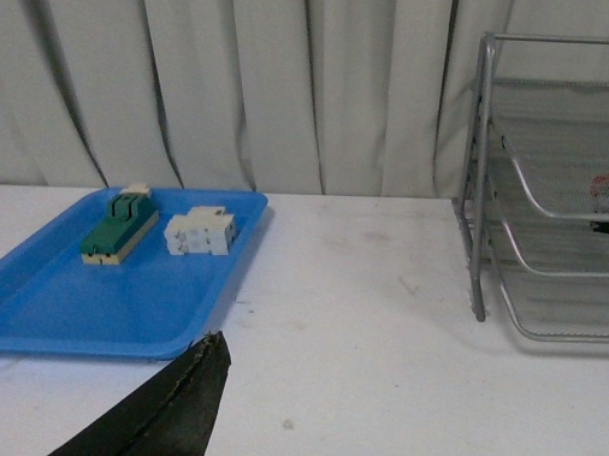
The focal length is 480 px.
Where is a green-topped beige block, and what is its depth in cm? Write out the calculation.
Location: (116, 226)
Edges: (89, 263), (147, 196)
Span in pixels = √((147 − 89)² + (263 − 196)²) = 89 px
Actual span ≈ 12.0 cm
Depth = focal length × actual span ÷ span in pixels = 480 × 12.0 ÷ 89 = 64.7 cm
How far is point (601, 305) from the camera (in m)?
0.532
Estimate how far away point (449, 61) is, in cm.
63.5
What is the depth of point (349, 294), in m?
0.547
